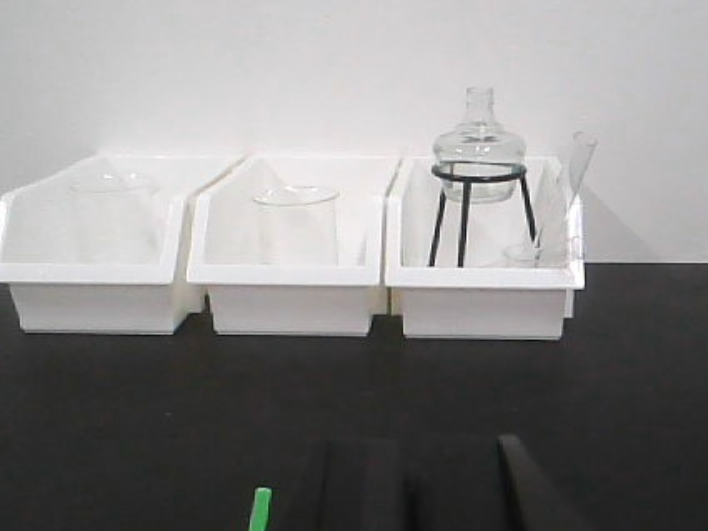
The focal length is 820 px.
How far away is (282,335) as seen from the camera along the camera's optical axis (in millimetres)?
689

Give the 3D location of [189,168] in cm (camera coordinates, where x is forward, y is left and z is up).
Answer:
(86.3, 16.8, 9.9)

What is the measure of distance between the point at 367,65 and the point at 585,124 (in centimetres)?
22.6

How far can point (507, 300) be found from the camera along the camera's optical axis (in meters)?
0.65

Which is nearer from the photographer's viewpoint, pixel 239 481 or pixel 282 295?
pixel 239 481

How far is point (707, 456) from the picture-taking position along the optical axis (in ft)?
1.60

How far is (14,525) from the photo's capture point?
1.490ft

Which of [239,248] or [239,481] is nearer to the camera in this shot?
[239,481]

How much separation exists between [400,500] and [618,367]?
55.0 centimetres

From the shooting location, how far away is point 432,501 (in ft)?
0.32

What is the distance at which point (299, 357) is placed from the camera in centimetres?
64.8

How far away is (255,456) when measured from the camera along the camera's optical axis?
0.51m

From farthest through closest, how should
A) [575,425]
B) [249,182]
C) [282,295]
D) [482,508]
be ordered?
[249,182]
[282,295]
[575,425]
[482,508]

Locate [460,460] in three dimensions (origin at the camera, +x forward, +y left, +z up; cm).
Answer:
(10.6, -1.4, -2.6)

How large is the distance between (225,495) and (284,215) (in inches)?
11.42

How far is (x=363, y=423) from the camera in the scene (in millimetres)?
541

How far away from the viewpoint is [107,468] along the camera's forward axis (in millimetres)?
504

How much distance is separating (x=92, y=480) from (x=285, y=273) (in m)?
0.22

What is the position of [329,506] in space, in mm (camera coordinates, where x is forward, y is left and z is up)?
(95, 3, -28)

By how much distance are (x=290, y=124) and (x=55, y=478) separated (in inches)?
18.02

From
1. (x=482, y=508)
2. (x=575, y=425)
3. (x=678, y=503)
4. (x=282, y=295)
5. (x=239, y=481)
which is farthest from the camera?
(x=282, y=295)

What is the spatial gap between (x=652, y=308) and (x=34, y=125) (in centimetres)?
64.4

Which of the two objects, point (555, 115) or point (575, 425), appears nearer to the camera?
point (575, 425)
